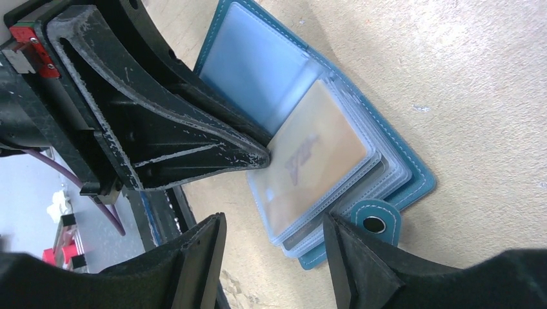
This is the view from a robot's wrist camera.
Question: left or right of the jaws: the blue cover @ (253, 70)
Answer: Left

Question: Follow the gripper's pointing line: does it get within 50 millimeters of the tan credit card @ (316, 147)?
Answer: Yes

Question: Along the gripper's pointing direction, how far is the fingertip plane from the shared card holder @ (344, 162)? Give it in mm.
Answer: 15 millimeters

